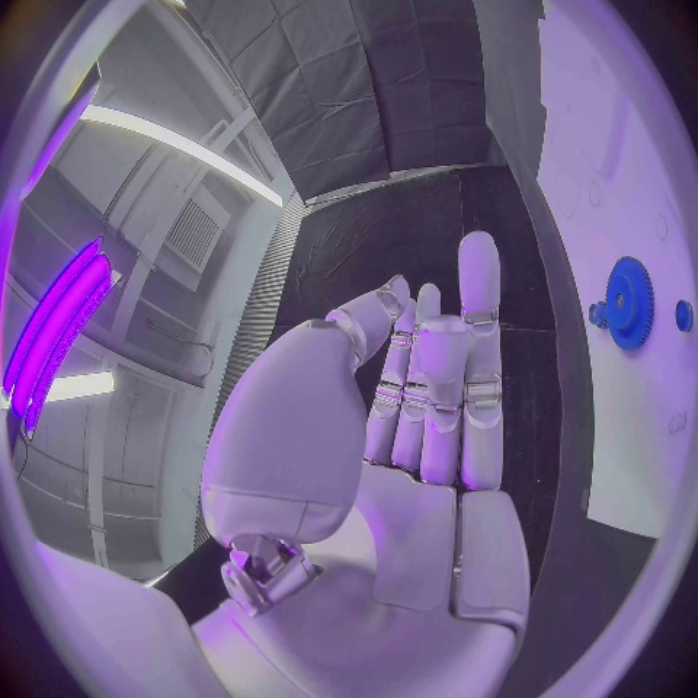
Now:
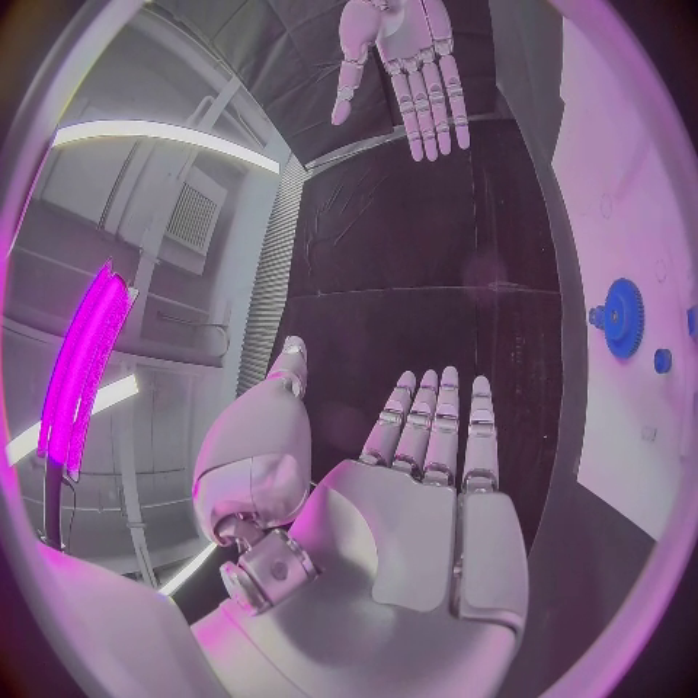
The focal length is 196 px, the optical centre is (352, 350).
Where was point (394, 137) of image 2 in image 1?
[391, 182]
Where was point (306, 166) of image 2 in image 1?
[306, 202]
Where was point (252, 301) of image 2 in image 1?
[240, 326]
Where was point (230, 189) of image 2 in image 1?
[233, 215]
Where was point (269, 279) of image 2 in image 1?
[260, 306]
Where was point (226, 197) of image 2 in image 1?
[228, 221]
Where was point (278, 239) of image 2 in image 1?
[272, 268]
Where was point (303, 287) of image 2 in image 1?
[290, 317]
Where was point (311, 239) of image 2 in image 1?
[304, 271]
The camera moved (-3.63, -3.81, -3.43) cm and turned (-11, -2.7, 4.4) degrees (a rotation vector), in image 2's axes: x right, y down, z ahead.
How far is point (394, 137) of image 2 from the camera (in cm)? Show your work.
Match in image 1: (391, 182)
Lens distortion: too large to triangulate
Depth by eye ≈ 94.6 cm
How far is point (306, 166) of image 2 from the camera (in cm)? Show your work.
Match in image 1: (306, 202)
Lens distortion: too large to triangulate
Depth by eye ≈ 126.8 cm
